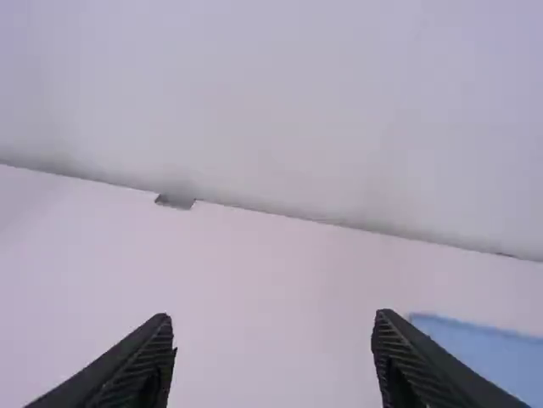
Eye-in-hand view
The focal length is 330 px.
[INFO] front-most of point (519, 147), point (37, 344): Point (37, 344).
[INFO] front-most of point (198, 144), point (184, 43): Point (184, 43).
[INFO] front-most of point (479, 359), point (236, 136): Point (479, 359).
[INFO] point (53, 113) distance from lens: 55.7 cm.
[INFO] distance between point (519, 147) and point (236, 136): 41.0 cm.
